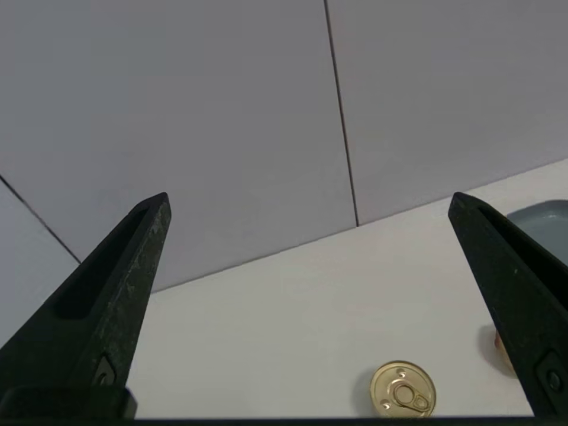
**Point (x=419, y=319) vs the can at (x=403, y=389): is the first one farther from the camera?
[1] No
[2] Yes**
[2] Yes

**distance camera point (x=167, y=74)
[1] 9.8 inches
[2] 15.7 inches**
[2] 15.7 inches

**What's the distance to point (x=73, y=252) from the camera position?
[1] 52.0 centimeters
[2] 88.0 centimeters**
[1] 52.0 centimeters

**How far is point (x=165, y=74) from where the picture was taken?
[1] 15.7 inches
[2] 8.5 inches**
[1] 15.7 inches

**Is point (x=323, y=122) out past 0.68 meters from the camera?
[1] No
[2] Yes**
[1] No

